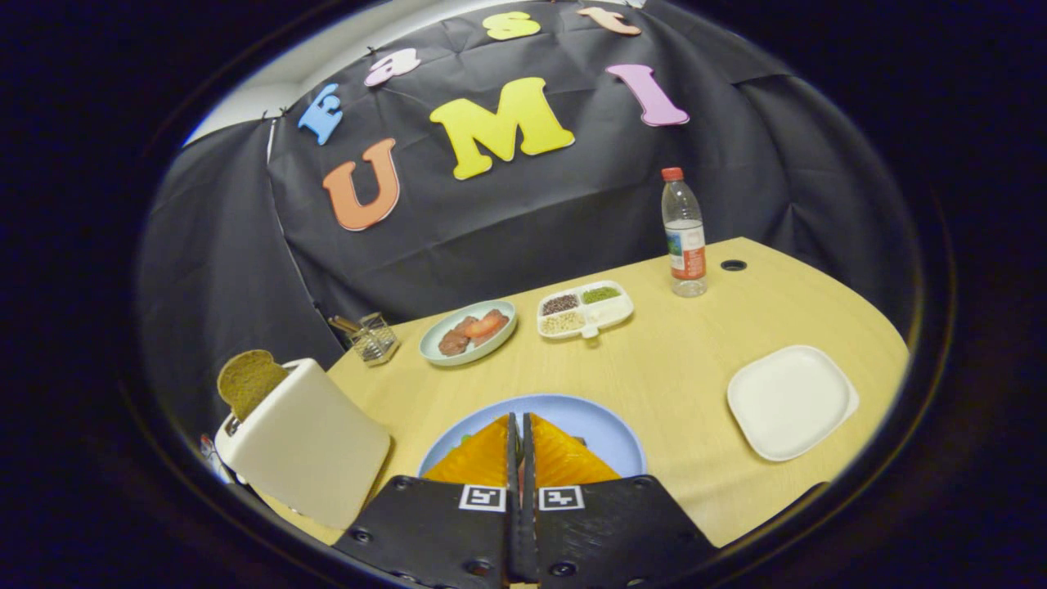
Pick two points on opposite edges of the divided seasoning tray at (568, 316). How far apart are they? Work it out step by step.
True size ≈ 16.9 cm
Edges: (536, 324), (631, 300)
Size in the image = √((631 - 536)² + (324 - 300)²) = 98 px
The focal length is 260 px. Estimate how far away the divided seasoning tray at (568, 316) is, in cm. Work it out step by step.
Distance from the camera = focal length × true size / size in the image = 260 × 16.9 / 98 = 44.8 cm
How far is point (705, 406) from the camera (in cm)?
19.4
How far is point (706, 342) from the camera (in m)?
0.278
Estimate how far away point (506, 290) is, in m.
0.771
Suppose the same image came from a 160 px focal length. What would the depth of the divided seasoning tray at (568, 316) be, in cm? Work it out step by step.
Distance from the camera = focal length × true size / size in the image = 160 × 16.9 / 98 = 27.6 cm
